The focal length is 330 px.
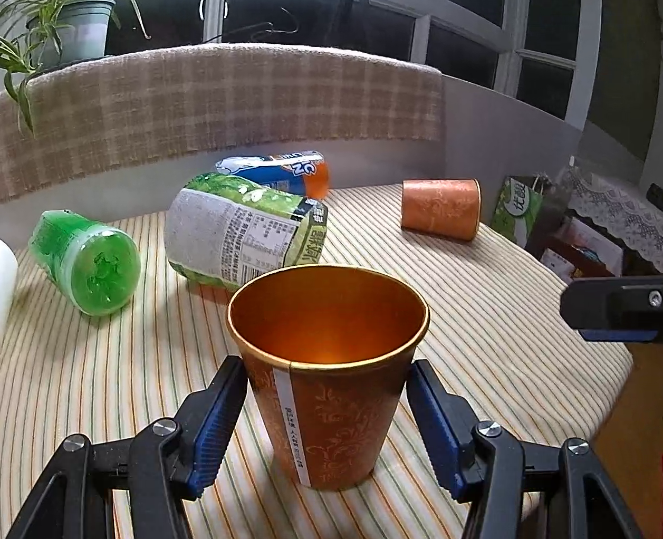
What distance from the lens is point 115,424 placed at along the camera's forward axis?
0.137 meters

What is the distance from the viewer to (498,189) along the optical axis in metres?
0.702

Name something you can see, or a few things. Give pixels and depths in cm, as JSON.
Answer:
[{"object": "green bottle", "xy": [86, 263], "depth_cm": 17.2}, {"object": "striped worktop", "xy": [508, 328], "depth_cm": 25.2}, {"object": "orange cup", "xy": [327, 381], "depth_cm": 8.5}]

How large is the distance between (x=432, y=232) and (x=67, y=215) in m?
0.371

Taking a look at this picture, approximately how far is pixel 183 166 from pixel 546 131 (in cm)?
88.4

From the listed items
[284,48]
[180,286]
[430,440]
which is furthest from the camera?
[284,48]

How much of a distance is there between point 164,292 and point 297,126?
0.265m

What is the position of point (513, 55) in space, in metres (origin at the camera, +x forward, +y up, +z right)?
(1.445, 1.339, 1.128)

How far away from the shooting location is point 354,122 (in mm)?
423

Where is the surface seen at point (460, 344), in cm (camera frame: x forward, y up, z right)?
(23.0, -5.6, 9.9)

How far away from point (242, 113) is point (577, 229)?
3.222 ft

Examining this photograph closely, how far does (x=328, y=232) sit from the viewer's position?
346mm

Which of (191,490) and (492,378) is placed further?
(492,378)

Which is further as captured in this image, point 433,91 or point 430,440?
point 433,91

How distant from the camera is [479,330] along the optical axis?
24.6cm

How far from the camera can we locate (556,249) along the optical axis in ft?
2.116

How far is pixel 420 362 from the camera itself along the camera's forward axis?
108 mm

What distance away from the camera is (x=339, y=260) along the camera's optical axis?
0.990 ft
